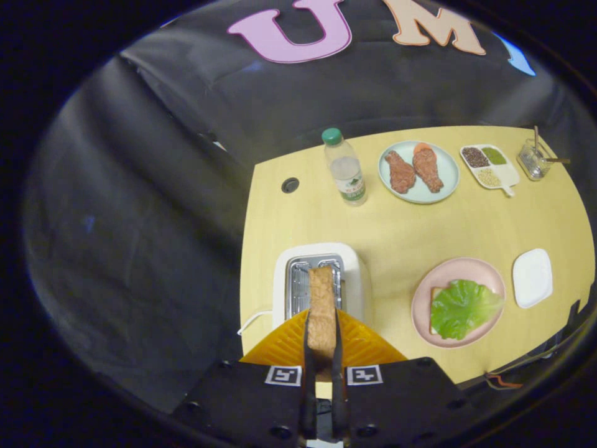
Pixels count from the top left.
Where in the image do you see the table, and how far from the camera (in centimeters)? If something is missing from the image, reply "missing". (421, 230), 38.2 centimeters
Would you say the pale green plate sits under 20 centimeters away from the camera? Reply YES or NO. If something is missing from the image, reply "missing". NO
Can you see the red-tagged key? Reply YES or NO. NO
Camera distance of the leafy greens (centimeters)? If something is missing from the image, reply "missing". 24.6
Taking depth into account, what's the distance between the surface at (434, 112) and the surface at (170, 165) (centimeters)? 94.6
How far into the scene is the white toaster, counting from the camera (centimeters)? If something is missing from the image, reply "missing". 24.9
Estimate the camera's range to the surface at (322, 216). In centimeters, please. 50.5
